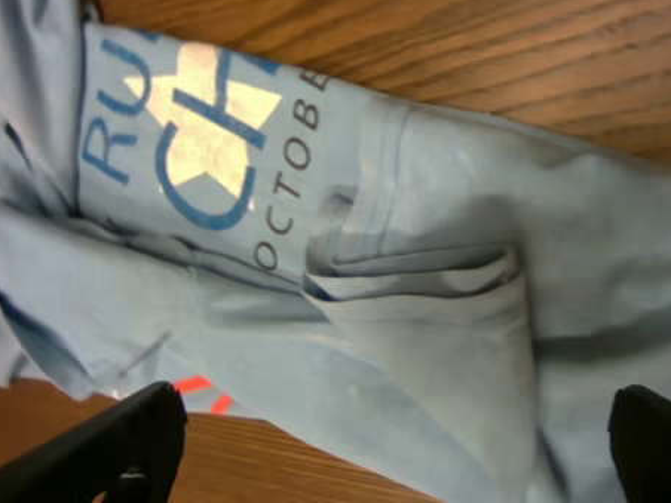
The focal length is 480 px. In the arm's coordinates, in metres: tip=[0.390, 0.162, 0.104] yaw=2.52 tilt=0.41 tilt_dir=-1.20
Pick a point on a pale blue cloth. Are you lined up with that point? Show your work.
Pale blue cloth: at (446, 272)
Going straight down, the gripper lands at: (485, 275)
Offset right in the picture ~ -0.017 m
Offset up in the picture ~ -0.001 m
Picture right, in the arm's axes = (cos(yaw), sin(yaw)) = (cos(2.52), sin(2.52)) = (-0.813, 0.582)
Picture up, in the arm's axes = (-sin(yaw), cos(yaw)) = (-0.582, -0.813)
Move = offset right * picture right + offset up * picture up = -0.017 * (-0.813, 0.582) + (-0.001) * (-0.582, -0.813) = (0.014, -0.009) m
Goal = tip + move = (0.390, 0.162) + (0.014, -0.009) = (0.404, 0.153) m
Distance to move = sqrt(0.014**2 + (-0.009)**2) = 0.017 m
Lined up (within 0.02 m)? 0.017 < 0.02, so yes
